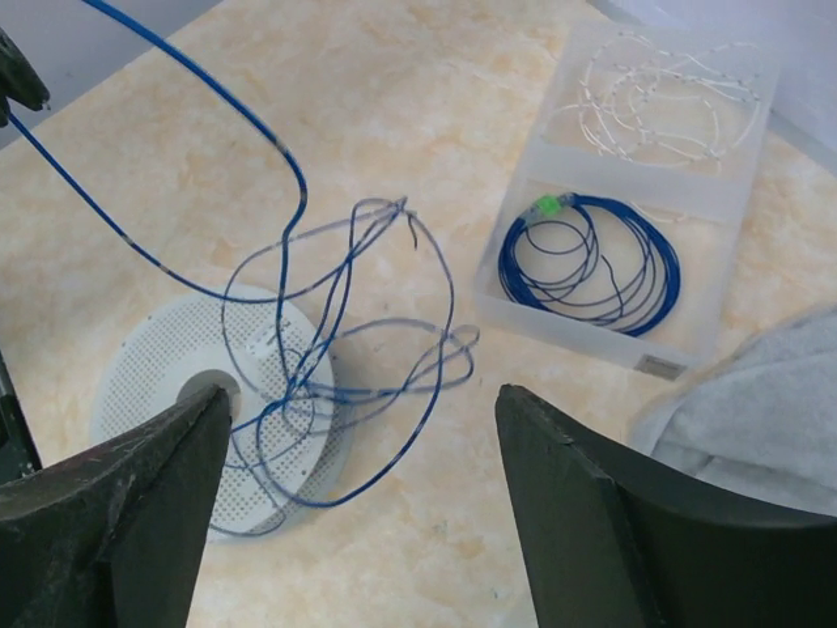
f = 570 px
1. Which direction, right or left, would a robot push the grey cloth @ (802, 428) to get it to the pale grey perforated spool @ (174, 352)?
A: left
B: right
A
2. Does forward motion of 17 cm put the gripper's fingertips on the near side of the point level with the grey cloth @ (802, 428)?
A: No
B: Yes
A
